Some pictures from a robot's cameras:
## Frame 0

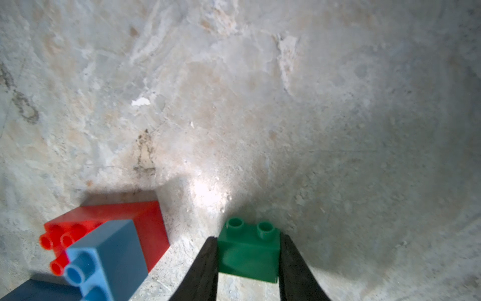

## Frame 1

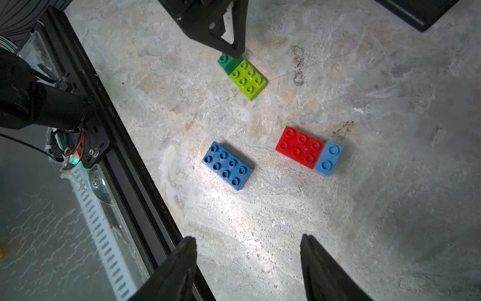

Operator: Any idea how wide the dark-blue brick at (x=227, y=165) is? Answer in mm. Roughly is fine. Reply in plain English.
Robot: From the image, the width of the dark-blue brick at (x=227, y=165) is estimated at 31 millimetres.
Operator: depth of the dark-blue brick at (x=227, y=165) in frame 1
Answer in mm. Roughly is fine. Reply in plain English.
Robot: From where the picture was taken, the dark-blue brick at (x=227, y=165) in frame 1 is about 215 millimetres away.
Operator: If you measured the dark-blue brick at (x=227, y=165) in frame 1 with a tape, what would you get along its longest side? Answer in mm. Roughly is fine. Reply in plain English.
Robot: The longest side of the dark-blue brick at (x=227, y=165) in frame 1 is approximately 62 millimetres.
